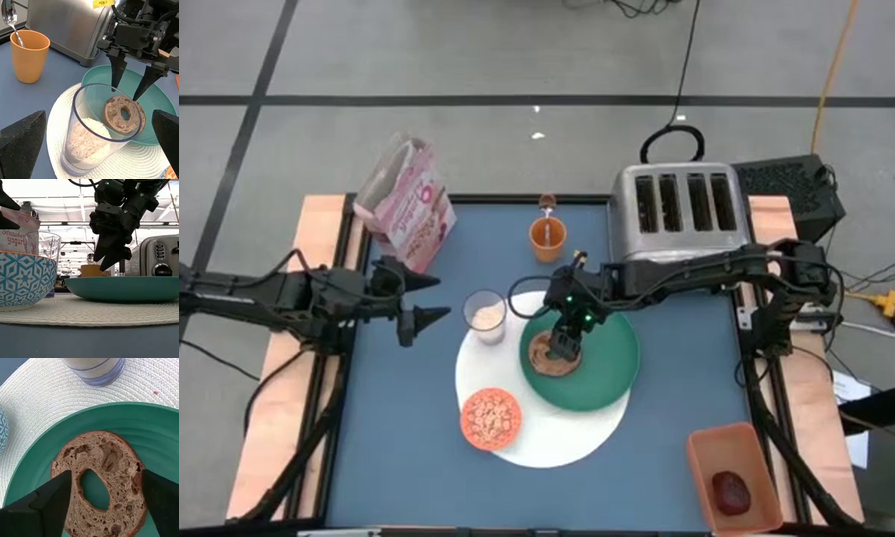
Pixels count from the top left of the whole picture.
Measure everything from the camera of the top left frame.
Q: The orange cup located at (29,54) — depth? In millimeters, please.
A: The orange cup located at (29,54) sits 322 millimeters from the camera.
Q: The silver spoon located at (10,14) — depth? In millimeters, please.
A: The silver spoon located at (10,14) sits 313 millimeters from the camera.
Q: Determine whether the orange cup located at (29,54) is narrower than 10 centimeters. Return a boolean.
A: true
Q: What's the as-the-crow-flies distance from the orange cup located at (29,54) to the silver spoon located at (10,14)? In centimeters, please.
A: The distance from the orange cup located at (29,54) to the silver spoon located at (10,14) is 8.5 centimeters.
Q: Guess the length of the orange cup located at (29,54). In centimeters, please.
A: Measured end to end, the orange cup located at (29,54) is approximately 12.1 centimeters.
